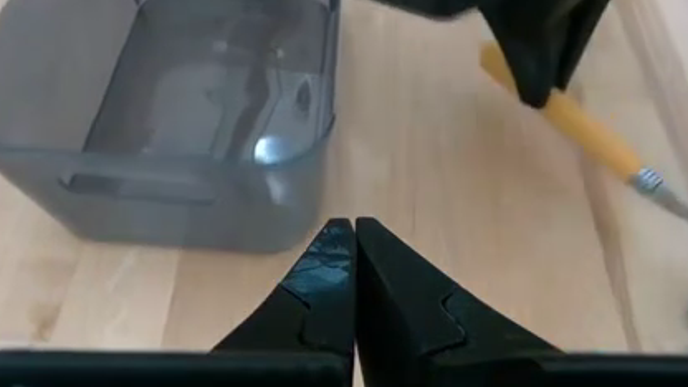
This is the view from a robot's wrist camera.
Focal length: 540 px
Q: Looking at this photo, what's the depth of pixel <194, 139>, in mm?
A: Close to 271 millimeters.
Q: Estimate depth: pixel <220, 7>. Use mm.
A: Its depth is about 326 millimeters.
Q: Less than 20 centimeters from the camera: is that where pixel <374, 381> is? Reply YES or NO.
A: YES.
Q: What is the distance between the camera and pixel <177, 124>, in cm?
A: It's about 27.6 centimeters away.
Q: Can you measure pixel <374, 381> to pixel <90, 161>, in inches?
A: Roughly 5.0 inches in a straight line.
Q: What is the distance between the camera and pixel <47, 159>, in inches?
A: 6.7 inches.
